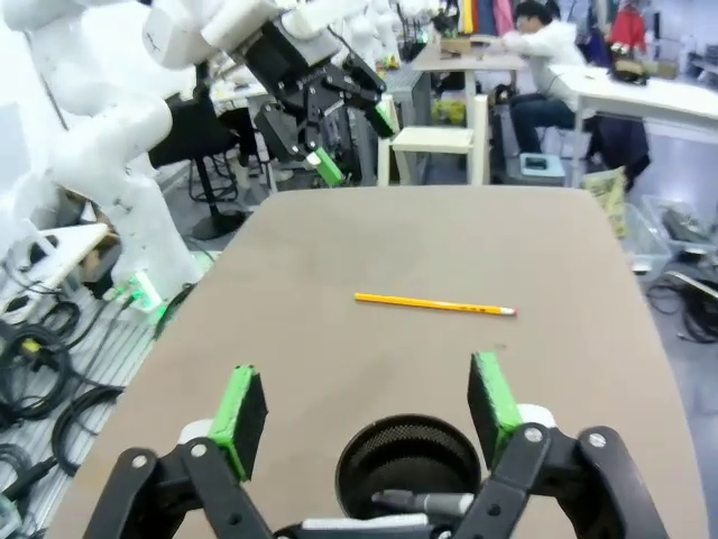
1. whether the point at (493, 54) is farther from the viewer than the holder at (408, 456)
Options: Yes | No
Yes
2. Camera-to-point at (91, 498) range?
Options: 481 mm | 295 mm
295 mm
3. How far is the holder at (408, 456) away from the point at (91, 498)?
Options: 313 mm | 666 mm
313 mm
4. Tell me the distance between the camera and the point at (444, 96).
Options: 395 mm | 1804 mm | 844 mm | 3856 mm
3856 mm
5. Find the depth of the point at (45, 440).
Options: 178 mm | 847 mm | 504 mm | 299 mm
504 mm
6. The point at (45, 440) to the point at (187, 149), how far?
Options: 933 mm | 2006 mm
2006 mm
7. What's the depth to the point at (187, 149)?
Options: 2157 mm | 1369 mm | 3400 mm
2157 mm
